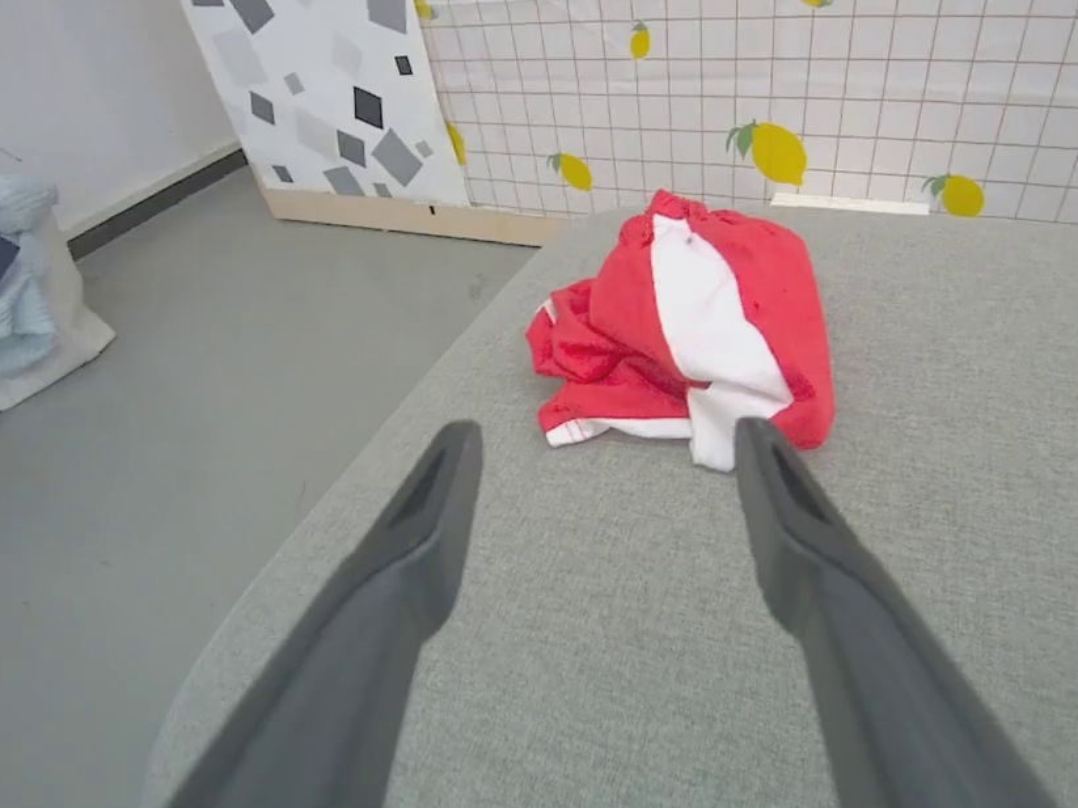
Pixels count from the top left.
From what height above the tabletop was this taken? Approx. 236mm
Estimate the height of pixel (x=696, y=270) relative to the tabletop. Approx. 58mm
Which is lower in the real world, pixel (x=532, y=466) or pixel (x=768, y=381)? Pixel (x=532, y=466)
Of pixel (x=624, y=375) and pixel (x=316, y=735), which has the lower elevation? Pixel (x=624, y=375)
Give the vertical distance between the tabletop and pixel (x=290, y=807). Approx. 178mm
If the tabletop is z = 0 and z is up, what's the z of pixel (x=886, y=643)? Approx. 166mm
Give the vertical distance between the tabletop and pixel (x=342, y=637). Approx. 176mm
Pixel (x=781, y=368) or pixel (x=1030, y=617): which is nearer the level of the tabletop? Pixel (x=1030, y=617)
